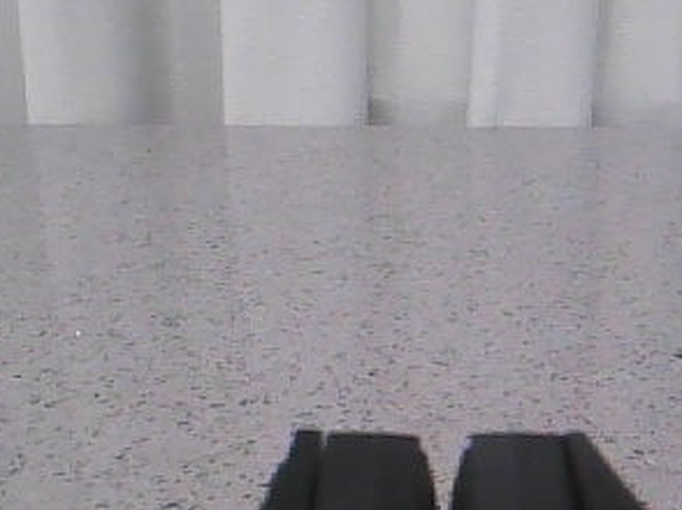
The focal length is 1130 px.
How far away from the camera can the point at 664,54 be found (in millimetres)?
711

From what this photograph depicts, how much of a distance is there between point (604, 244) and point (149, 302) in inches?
7.74

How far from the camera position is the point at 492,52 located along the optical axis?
0.696 metres

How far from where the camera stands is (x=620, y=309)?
16.65 inches

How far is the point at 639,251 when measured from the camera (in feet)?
1.587

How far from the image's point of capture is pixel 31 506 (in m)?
0.310

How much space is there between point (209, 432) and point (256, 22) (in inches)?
16.09

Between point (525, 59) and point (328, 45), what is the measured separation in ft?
0.403

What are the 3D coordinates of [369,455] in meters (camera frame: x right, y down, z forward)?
(0.003, 0.019, 0.108)

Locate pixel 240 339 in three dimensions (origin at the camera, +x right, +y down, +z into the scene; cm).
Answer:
(-3.6, 3.0, 41.0)

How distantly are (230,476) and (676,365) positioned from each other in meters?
0.155

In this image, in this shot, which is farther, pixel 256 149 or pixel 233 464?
pixel 256 149

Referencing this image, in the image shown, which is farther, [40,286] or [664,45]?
[664,45]

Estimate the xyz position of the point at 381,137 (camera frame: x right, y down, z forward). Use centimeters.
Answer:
(2.5, -7.1, 68.9)

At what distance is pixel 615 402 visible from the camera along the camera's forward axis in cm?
35.2

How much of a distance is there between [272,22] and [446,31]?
0.110m

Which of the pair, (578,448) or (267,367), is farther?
(267,367)

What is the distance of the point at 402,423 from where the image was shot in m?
0.345

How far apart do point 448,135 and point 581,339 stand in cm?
31.1

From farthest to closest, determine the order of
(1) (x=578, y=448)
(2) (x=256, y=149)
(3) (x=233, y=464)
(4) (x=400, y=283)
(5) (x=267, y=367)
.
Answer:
(2) (x=256, y=149), (4) (x=400, y=283), (5) (x=267, y=367), (3) (x=233, y=464), (1) (x=578, y=448)

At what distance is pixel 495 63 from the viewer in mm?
698

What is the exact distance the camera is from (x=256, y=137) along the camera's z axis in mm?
695

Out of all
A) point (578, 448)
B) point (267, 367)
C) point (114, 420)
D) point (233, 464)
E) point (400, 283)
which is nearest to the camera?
point (578, 448)
